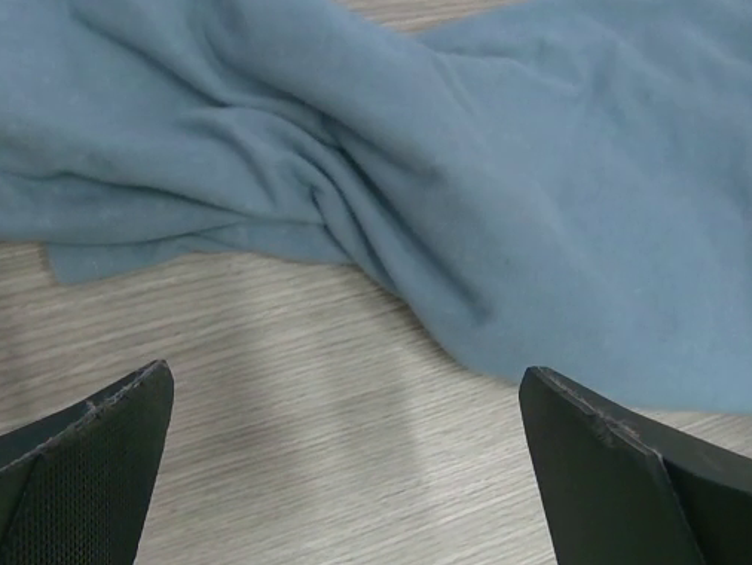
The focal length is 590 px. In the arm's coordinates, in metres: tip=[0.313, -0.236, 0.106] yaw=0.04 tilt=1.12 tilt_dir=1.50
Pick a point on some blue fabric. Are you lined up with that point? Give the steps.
Blue fabric: pixel (587, 176)
Spot straight below the gripper: (304, 404)
Offset right in the image ≈ 0.136 m
Offset up in the image ≈ 0.112 m
Image right, in the arm's axes = (cos(yaw), sin(yaw)) = (cos(0.04), sin(0.04)) = (0.999, 0.040)
Image up, in the arm's axes = (-sin(yaw), cos(yaw)) = (-0.040, 0.999)
Move = offset right × image right + offset up × image up = 0.136 × (0.999, 0.040) + 0.112 × (-0.040, 0.999) = (0.131, 0.117) m
Target = tip + move = (0.313, -0.236) + (0.131, 0.117) = (0.444, -0.119) m
Length of the move = √(0.131² + 0.117²) = 0.176 m
Lined up (within 0.02 m)? 0.176 ≥ 0.02, so no
